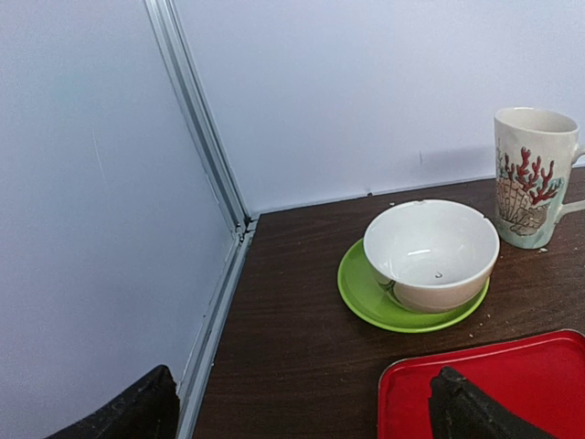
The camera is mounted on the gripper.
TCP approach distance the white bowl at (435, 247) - 0.190 m
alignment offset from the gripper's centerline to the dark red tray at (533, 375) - right by 0.179 m, down by 0.088 m
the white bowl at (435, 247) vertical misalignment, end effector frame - down by 0.048 m
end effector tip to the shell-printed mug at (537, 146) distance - 0.272 m
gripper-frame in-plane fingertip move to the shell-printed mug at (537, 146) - right by 0.209 m, up by 0.066 m
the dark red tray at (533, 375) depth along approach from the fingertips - 0.049 m
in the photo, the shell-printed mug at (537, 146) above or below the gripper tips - above
